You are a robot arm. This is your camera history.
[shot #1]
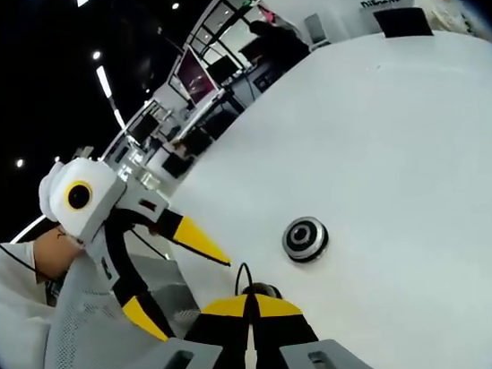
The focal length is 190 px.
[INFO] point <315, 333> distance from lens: 0.107 meters
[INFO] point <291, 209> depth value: 0.219 meters
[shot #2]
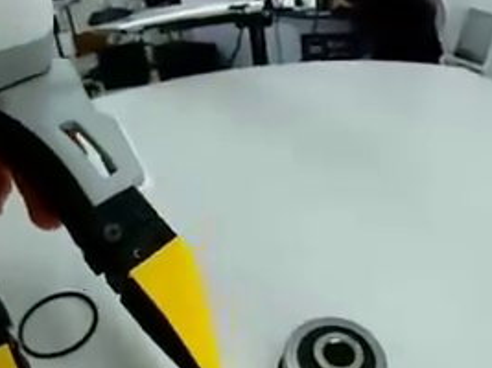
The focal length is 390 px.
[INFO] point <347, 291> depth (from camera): 0.190 meters
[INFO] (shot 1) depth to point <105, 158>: 4.619 meters
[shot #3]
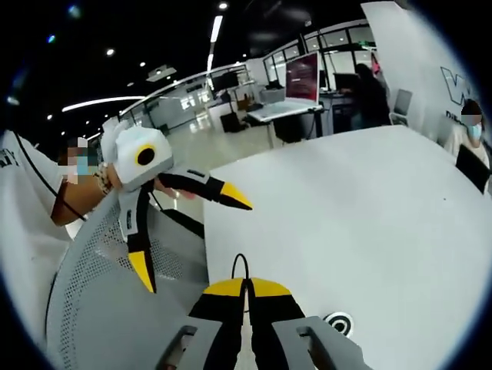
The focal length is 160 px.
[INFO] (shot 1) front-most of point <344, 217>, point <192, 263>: Point <344, 217>
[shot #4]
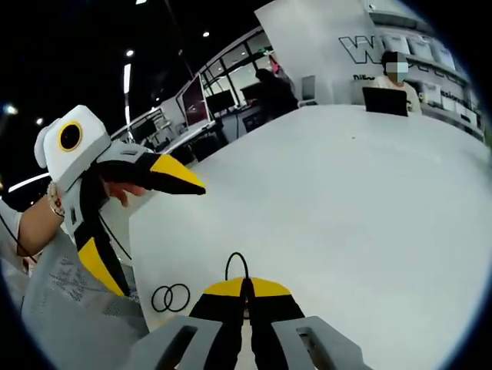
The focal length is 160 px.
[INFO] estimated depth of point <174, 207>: 0.380 meters
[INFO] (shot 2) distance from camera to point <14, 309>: 0.173 meters
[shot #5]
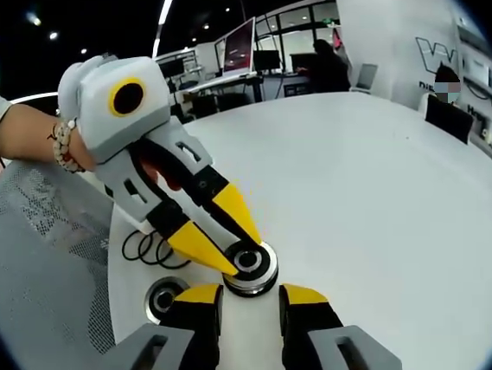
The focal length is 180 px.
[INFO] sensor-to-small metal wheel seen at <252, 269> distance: 0.115 meters
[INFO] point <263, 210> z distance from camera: 0.188 meters
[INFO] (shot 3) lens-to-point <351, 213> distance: 0.257 meters
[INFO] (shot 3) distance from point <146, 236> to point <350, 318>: 0.258 meters
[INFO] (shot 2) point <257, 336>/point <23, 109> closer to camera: Point <23, 109>
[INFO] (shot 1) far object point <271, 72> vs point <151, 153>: Point <151, 153>
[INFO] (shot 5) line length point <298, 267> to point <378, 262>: 0.072 meters
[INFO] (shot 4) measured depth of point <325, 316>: 0.108 meters
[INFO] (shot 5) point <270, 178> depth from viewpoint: 0.231 meters
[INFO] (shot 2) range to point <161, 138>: 0.374 meters
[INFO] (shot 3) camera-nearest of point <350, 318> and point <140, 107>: Point <350, 318>
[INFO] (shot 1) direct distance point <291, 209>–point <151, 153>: 4.059 meters
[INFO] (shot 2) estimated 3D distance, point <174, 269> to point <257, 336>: 0.070 meters
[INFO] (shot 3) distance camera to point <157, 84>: 3.784 meters
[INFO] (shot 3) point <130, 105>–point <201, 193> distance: 6.268 meters
